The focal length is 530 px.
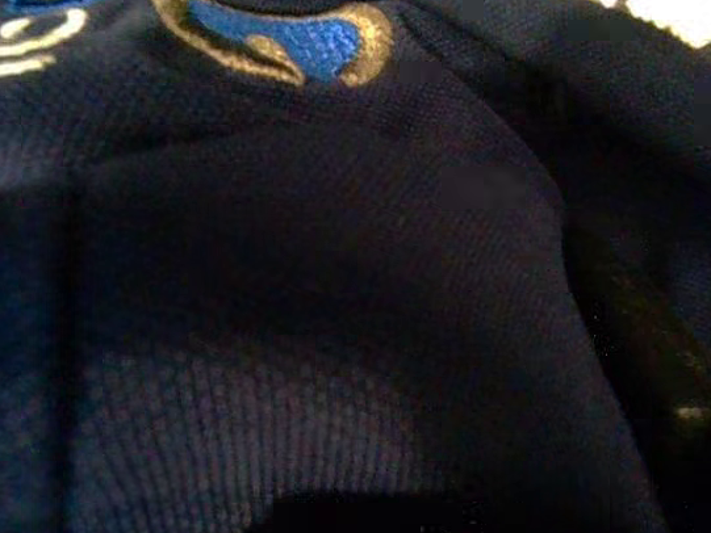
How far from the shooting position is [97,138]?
0.058m

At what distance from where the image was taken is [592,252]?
0.073 m

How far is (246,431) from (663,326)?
51 millimetres

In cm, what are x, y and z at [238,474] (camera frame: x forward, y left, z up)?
(5.6, 1.2, -2.2)

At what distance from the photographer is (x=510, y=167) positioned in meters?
0.074

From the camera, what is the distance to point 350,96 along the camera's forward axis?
0.069 metres

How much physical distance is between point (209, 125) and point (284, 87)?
12 millimetres

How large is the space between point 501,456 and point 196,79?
55 millimetres

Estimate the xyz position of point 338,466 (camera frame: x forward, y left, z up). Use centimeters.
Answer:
(5.6, 0.2, -2.1)

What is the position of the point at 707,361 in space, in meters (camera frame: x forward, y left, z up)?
(0.062, -0.041, -0.011)

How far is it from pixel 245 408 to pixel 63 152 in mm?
34

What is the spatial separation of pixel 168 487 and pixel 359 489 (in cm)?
2.0

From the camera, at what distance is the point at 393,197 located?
60 mm

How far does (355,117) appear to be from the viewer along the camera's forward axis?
2.63 inches

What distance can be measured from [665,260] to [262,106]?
68 millimetres

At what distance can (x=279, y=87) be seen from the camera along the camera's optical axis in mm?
66

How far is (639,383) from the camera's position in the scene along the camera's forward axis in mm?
61

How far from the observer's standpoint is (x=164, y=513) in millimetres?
56
